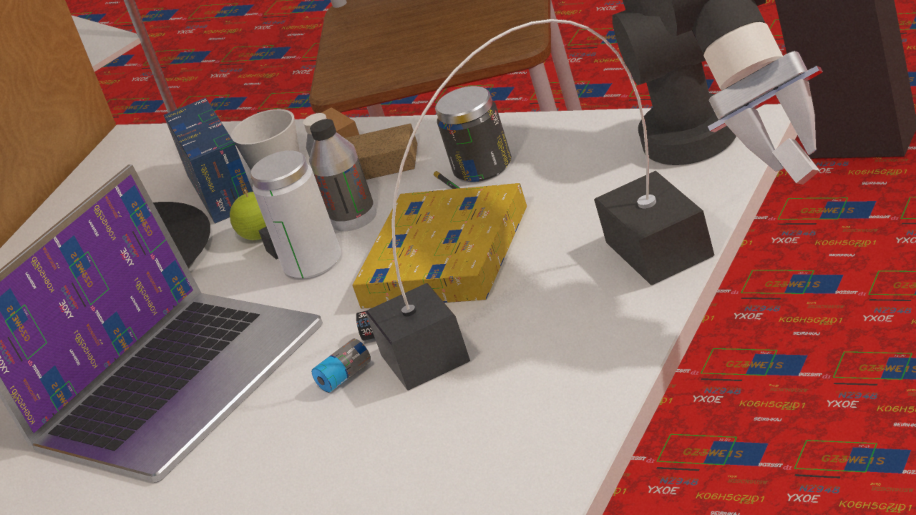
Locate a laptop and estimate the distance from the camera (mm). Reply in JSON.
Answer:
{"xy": [127, 340], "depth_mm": 2582}

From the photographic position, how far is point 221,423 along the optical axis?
2432mm

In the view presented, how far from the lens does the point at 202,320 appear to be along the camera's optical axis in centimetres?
260.6

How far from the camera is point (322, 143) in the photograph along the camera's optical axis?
8.751 ft

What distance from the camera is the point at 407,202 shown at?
2.66m

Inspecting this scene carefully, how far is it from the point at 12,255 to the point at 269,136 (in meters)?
0.38

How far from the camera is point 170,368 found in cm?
253.4

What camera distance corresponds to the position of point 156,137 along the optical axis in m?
3.09

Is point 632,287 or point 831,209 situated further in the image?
point 831,209

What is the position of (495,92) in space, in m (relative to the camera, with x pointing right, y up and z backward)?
(0.081, 0.357, -4.703)

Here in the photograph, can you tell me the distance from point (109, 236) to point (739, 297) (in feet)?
5.03

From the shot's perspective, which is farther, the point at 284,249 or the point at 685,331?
the point at 284,249

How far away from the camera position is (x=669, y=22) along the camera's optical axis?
7.321ft

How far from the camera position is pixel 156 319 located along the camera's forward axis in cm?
261.4

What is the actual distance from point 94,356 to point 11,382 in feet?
0.39

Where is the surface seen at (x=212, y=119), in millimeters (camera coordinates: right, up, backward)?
(-322, 181, -2859)

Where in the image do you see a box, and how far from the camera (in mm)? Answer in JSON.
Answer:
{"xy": [208, 157], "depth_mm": 2785}

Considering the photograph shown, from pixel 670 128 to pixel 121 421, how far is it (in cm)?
74.4

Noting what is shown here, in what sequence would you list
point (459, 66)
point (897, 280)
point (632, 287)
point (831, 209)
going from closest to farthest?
point (459, 66) → point (632, 287) → point (897, 280) → point (831, 209)
